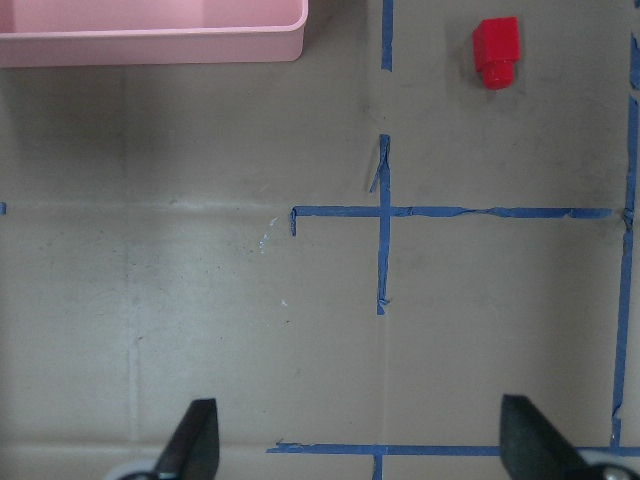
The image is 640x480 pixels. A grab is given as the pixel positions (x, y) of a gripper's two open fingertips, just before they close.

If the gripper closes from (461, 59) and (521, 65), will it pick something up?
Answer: Yes

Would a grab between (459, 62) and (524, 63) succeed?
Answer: Yes

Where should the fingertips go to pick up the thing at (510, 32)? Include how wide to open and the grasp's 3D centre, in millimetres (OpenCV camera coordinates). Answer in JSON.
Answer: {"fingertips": [[453, 46], [530, 53]], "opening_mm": 71, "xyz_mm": [158, -178, 428]}

